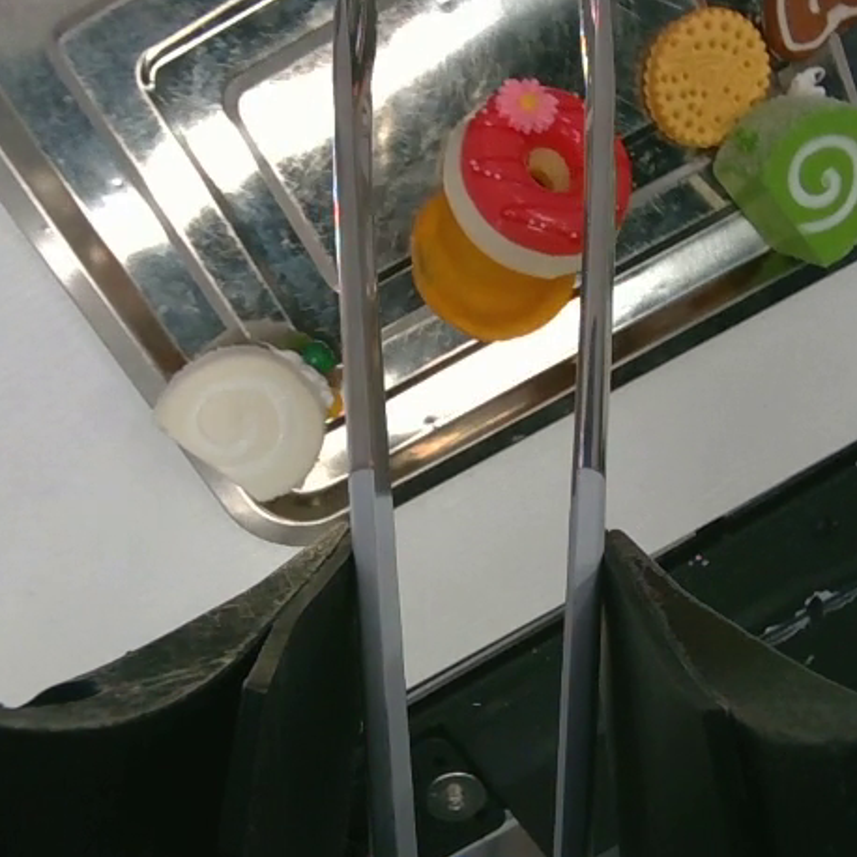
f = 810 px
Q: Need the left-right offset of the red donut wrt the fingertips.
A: 0.004 meters right
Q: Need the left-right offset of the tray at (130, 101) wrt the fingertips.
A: 0.137 meters left
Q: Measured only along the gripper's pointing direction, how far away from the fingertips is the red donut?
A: 0.171 meters
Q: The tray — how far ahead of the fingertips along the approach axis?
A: 0.200 meters
